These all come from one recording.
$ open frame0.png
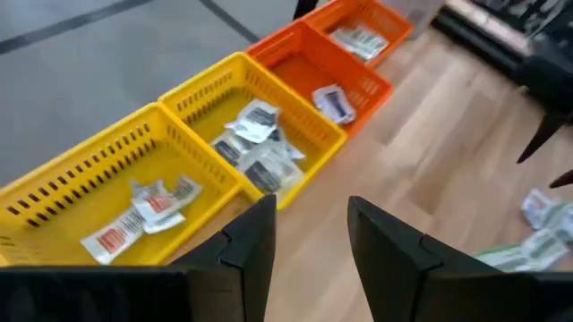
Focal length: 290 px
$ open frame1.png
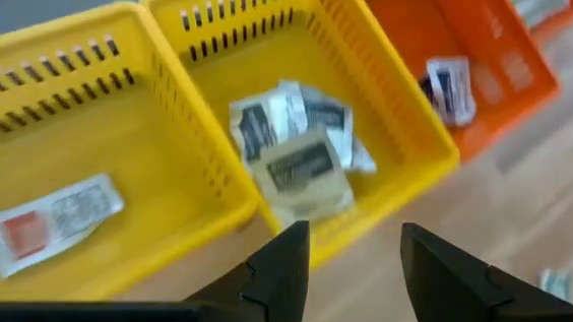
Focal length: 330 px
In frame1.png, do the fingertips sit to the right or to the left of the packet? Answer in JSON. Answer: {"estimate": "right"}
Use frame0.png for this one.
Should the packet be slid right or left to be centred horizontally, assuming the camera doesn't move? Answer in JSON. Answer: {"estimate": "right"}
